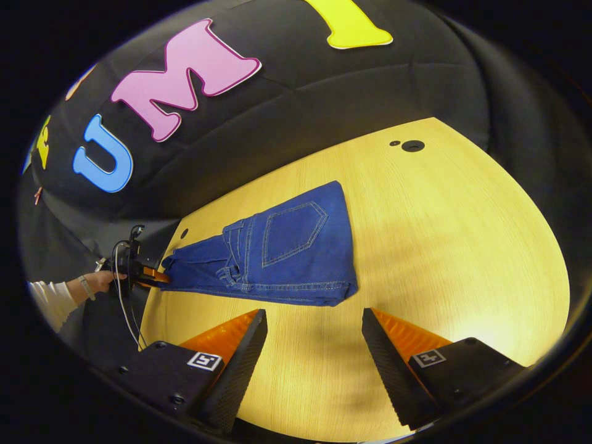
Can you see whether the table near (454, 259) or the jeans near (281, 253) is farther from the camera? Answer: the jeans
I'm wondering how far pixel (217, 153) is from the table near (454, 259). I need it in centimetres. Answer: 59.0 centimeters
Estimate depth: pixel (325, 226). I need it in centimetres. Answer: 30.9 centimeters
